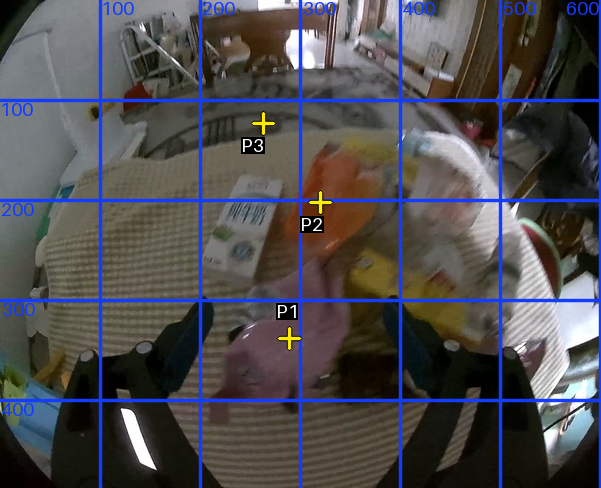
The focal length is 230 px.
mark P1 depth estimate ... 12 cm.
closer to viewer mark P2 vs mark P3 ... Mark P2.
